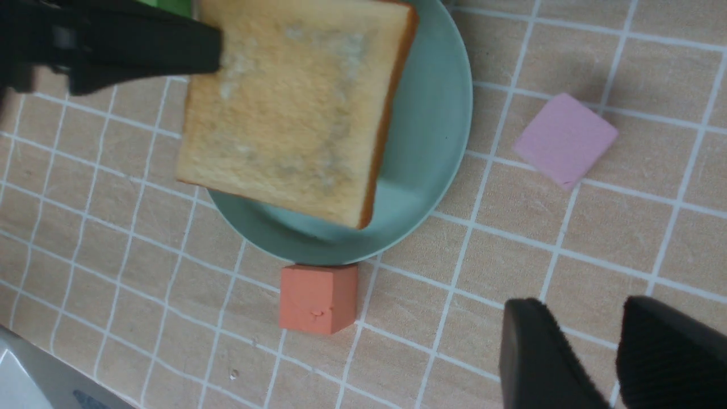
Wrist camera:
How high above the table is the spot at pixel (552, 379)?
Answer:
21.4 centimeters
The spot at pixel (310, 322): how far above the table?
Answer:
3.4 centimeters
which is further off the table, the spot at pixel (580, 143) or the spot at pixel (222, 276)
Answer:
the spot at pixel (580, 143)
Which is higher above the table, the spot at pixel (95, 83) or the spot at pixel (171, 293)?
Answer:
the spot at pixel (95, 83)
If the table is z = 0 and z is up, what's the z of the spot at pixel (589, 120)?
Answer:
3.4 centimeters
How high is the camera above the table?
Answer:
29.8 centimeters
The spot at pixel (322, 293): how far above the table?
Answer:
3.5 centimeters
